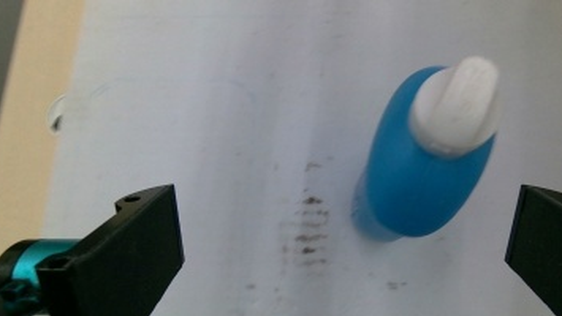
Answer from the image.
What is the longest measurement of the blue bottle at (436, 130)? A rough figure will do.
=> 84 millimeters
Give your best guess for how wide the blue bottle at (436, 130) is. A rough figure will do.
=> 49 millimeters
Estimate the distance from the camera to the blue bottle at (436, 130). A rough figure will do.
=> 129 millimeters
